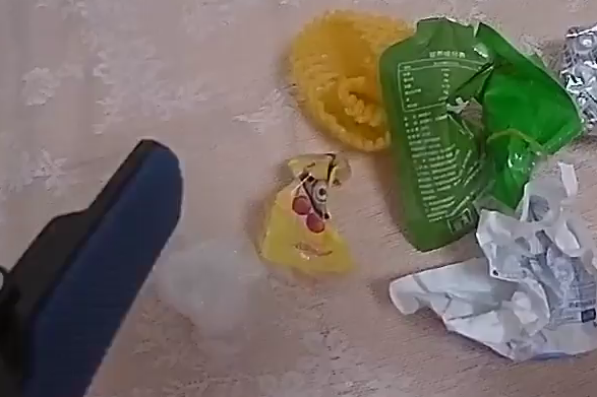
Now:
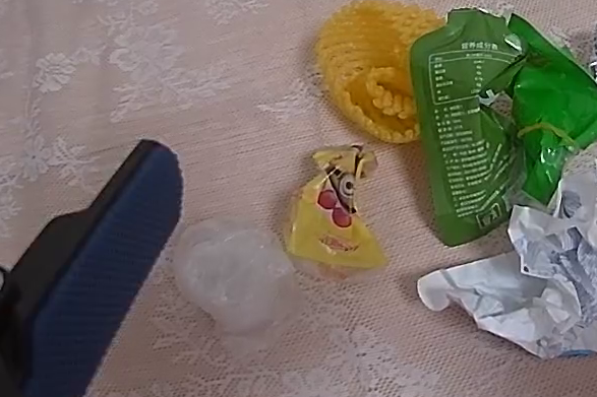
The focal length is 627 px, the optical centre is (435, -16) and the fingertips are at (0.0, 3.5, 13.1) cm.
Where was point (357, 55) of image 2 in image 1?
[329, 66]
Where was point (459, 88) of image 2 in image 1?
[427, 96]
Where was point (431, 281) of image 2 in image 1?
[403, 285]
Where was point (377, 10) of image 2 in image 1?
[347, 21]
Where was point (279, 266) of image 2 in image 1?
[252, 271]
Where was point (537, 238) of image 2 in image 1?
[505, 242]
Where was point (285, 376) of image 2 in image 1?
[260, 379]
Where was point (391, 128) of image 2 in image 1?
[363, 136]
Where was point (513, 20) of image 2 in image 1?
[481, 29]
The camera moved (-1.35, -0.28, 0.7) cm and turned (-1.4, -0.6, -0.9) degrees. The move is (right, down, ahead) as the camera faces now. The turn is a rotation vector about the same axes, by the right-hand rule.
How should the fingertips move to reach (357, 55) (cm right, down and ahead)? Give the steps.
In image 1: (329, 66)
Lens distortion: too large to triangulate
Estimated depth ≈ 32.5 cm
Right of the camera = (x − centre x) × depth ÷ focal length = (357 − 435) × 32.5 ÷ 627 = -4.0 cm
Down from the camera = (y − centre y) × depth ÷ focal length = (55 − (-16)) × 32.5 ÷ 627 = 3.7 cm
From the fingertips = (right, down, depth) − fingertips = (-4.0, 3.7, 32.5) − (0.0, 3.5, 13.1) = (-4.0, 0.2, 19.4) cm
Would closing now pinch that exact spot? no
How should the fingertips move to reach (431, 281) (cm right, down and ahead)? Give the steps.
In image 1: (403, 285)
Lens distortion: too large to triangulate
Estimated depth ≈ 26.9 cm
Right of the camera ≈ -0.2 cm
Down from the camera ≈ 13.9 cm
From the fingertips = (right, down, depth) − fingertips = (-0.2, 13.9, 26.9) − (0.0, 3.5, 13.1) = (-0.2, 10.4, 13.8) cm
Would closing now pinch that exact spot? no
